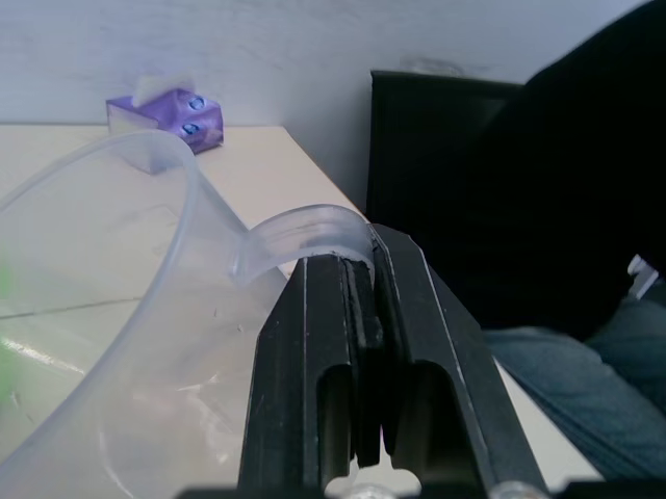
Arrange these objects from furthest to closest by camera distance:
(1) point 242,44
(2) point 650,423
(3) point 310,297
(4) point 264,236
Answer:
(1) point 242,44, (2) point 650,423, (4) point 264,236, (3) point 310,297

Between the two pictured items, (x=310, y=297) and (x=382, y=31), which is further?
(x=382, y=31)

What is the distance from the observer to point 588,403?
0.488 meters

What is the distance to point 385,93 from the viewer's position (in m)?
0.781

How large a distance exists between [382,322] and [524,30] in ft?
3.404

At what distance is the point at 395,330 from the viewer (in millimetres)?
62

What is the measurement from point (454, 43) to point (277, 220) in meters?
0.900

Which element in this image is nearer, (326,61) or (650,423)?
(650,423)

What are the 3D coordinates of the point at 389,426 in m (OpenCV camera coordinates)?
(0.009, 0.029, 0.065)

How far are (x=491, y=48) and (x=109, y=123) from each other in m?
0.772

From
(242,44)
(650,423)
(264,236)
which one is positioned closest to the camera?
(264,236)

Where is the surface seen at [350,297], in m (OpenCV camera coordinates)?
(0.003, 0.009, 0.068)

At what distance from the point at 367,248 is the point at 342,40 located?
81.8 centimetres

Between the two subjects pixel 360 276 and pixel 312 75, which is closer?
pixel 360 276

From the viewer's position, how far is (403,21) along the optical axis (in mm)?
802

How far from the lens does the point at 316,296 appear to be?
6.6 cm

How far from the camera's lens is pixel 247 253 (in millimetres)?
94

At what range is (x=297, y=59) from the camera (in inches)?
30.28

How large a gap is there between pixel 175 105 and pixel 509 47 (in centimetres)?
73.3

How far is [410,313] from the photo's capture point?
0.063m

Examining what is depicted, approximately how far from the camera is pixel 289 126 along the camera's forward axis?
0.835 m

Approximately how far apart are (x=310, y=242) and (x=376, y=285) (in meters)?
0.020

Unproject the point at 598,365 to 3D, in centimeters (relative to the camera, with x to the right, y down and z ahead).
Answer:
(35.9, 16.2, 54.5)
